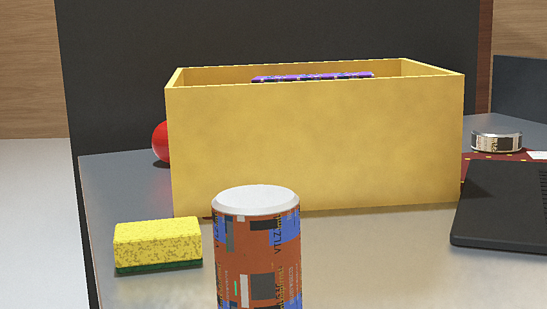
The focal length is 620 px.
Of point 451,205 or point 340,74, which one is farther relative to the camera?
point 340,74

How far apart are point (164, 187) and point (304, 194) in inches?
9.76

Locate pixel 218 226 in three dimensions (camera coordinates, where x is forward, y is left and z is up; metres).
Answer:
(0.502, 0.045, -0.058)

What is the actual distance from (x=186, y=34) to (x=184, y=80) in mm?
300

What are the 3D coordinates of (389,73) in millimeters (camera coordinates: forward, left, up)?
(1035, -194, 137)

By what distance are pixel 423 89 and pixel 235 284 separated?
40.9 centimetres

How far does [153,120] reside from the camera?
1.294 m

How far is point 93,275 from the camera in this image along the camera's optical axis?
1.323 meters

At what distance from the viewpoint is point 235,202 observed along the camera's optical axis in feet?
1.647

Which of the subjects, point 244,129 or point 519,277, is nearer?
point 519,277

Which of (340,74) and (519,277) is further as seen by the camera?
(340,74)

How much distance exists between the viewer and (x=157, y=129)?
41.66 inches

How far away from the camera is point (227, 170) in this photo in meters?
0.791

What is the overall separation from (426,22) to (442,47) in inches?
3.02

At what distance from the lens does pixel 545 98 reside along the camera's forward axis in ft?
4.244

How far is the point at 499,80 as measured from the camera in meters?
1.423

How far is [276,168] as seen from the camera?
0.796 meters

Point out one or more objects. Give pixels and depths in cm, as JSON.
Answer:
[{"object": "can", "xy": [497, 140], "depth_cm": 105.8}, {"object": "sponge", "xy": [157, 244], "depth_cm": 63.9}]
